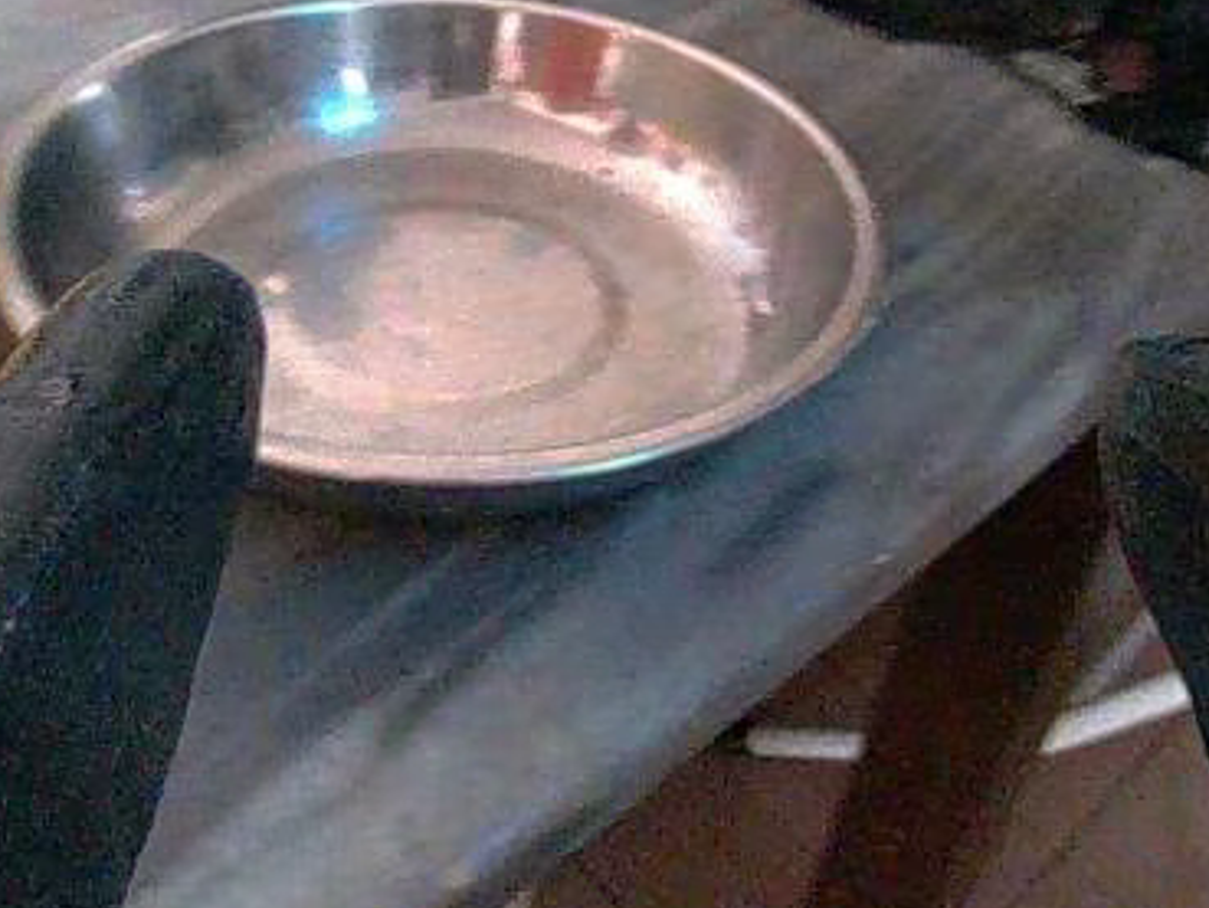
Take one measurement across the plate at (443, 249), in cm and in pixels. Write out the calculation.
Physical size: about 15.1 cm
Edges: (8, 249), (876, 249)
Size in the image = 876 - 8 = 868 px
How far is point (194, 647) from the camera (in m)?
0.088
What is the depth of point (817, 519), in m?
0.232
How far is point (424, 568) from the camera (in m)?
0.213
